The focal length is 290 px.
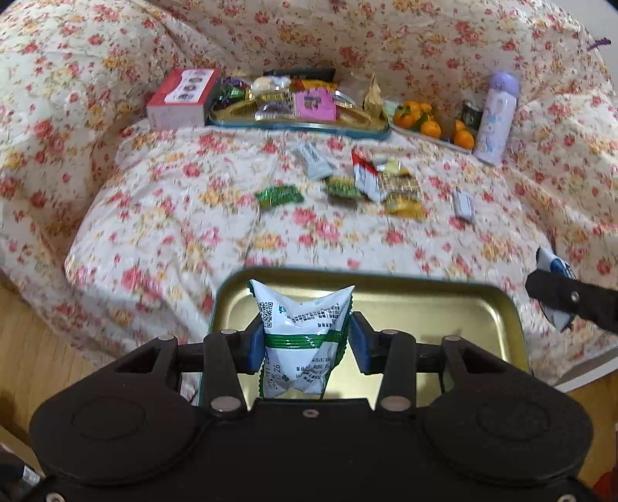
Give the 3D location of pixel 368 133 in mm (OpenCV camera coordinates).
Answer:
(93, -193, 438)

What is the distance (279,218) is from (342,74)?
0.405m

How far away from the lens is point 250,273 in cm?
26.0

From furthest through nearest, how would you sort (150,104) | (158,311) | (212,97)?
(212,97) > (150,104) > (158,311)

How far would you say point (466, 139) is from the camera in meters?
0.477

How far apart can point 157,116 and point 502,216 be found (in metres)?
0.581

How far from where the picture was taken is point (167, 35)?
0.377 m

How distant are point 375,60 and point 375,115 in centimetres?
14.6

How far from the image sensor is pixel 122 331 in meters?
0.286

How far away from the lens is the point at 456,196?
39.0 cm

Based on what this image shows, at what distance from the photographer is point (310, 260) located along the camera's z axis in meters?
0.308

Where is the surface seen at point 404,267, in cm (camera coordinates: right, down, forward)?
(10.6, 1.8, 31.7)

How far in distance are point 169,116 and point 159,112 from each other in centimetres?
1.8

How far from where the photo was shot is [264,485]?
1.47 inches

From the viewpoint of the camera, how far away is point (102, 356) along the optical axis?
1.360 feet

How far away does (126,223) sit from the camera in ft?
0.979

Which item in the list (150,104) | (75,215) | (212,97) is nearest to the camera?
(75,215)

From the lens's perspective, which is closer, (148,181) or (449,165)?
(148,181)

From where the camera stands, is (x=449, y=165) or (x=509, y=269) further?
(x=449, y=165)

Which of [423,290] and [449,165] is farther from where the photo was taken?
[449,165]

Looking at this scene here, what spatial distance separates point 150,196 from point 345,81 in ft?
1.378

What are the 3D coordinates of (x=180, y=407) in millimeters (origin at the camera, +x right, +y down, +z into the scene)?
(-30, 36, 54)

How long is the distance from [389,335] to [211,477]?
3.23 inches
